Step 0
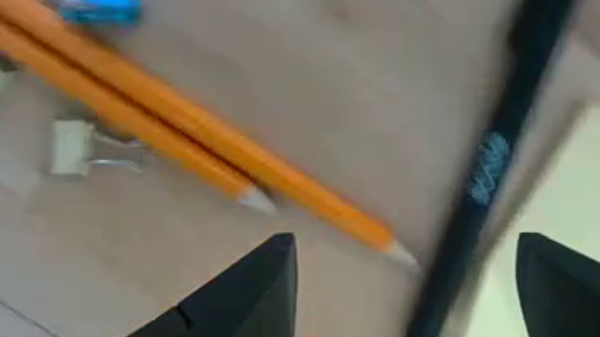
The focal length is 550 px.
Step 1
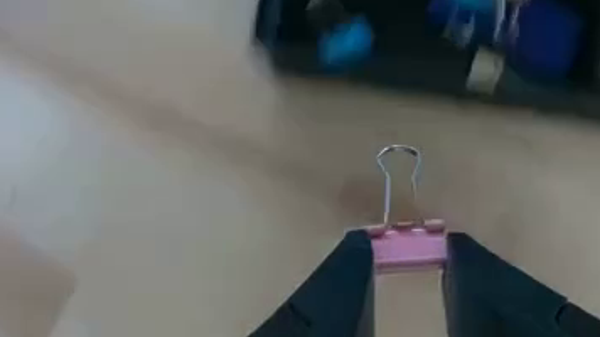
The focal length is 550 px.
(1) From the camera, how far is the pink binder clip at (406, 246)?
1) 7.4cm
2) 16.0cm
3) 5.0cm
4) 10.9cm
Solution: 4
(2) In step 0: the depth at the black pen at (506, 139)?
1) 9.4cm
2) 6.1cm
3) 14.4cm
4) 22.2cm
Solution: 3
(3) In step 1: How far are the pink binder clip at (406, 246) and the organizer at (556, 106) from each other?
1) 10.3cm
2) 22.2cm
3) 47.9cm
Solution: 1
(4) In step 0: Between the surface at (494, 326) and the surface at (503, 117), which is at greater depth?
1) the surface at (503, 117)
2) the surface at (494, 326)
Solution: 2
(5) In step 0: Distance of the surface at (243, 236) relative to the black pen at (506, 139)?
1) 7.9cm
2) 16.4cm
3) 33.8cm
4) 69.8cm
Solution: 1
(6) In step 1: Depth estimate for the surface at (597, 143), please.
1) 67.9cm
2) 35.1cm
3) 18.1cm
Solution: 3
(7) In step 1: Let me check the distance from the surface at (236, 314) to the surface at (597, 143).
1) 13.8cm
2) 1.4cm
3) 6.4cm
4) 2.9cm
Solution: 1
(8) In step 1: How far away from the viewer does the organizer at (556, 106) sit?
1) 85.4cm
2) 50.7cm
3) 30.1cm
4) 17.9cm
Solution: 4
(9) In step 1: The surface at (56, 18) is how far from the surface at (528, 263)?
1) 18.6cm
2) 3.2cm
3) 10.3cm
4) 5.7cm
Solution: 1
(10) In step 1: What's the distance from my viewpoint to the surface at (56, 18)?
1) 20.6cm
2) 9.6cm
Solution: 1
